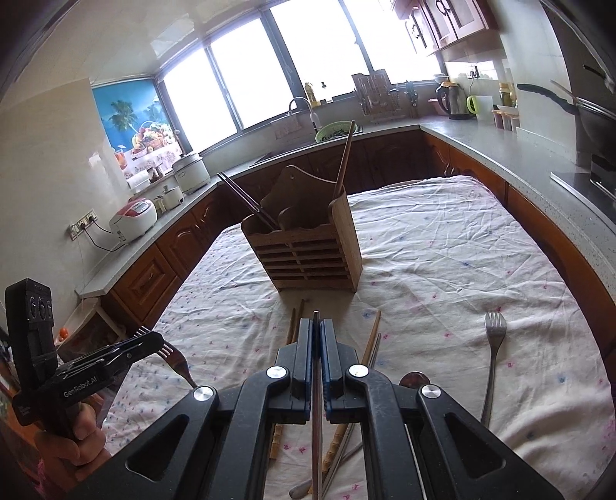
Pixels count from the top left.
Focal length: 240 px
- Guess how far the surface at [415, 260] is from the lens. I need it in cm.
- 34.6 cm, roughly.
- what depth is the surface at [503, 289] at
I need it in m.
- Somewhere near 0.238 m.
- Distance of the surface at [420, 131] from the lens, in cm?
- Depth: 109.7 cm.
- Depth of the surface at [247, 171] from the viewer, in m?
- Depth: 1.463 m.
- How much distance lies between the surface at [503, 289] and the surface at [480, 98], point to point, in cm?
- approx 117.5 cm
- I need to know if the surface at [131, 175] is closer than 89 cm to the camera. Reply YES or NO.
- NO
